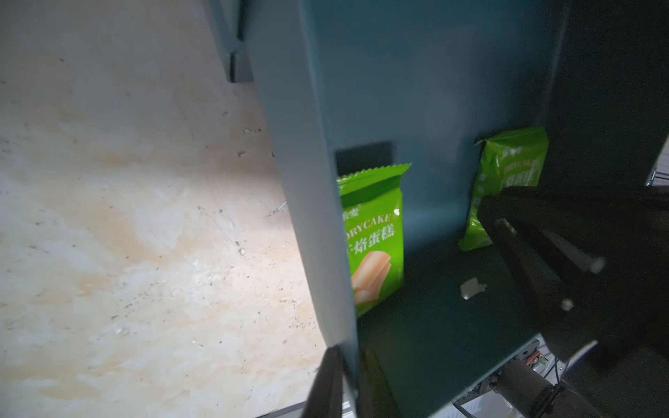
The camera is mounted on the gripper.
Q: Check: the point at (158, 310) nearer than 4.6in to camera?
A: no
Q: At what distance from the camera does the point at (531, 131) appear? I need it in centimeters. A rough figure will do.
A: About 15cm from the camera.
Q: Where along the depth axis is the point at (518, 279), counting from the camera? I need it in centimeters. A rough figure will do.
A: Approximately 12cm.
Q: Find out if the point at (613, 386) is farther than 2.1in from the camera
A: yes
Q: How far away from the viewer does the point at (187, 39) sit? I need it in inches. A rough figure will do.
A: Estimated at 5in.
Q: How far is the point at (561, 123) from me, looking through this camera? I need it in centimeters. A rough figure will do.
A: About 15cm.
